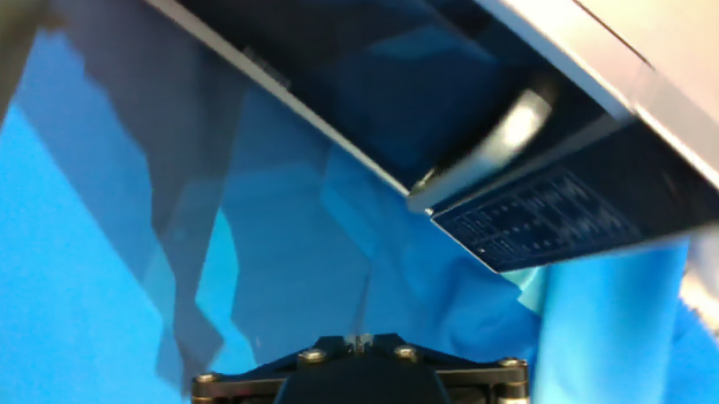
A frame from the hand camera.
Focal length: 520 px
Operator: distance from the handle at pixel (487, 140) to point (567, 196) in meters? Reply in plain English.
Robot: 0.067 metres
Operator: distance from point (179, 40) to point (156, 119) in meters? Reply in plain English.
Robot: 0.081 metres
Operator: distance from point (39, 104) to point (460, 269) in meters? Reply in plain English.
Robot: 0.385 metres
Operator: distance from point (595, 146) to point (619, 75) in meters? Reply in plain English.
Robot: 0.041 metres
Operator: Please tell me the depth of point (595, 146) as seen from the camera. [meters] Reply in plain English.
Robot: It's 0.258 metres away.
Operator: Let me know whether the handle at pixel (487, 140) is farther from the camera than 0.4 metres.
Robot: nope
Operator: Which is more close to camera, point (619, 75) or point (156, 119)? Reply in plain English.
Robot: point (619, 75)
